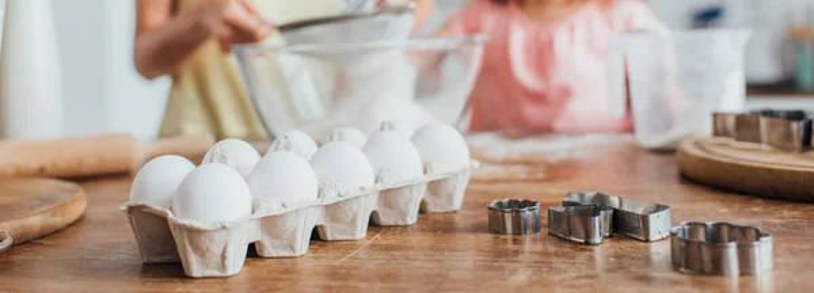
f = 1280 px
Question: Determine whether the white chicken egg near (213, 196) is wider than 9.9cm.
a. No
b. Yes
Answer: a

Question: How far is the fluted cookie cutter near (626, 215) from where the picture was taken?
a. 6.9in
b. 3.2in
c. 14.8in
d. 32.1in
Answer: d

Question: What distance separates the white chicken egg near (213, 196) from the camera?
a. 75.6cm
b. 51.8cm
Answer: a

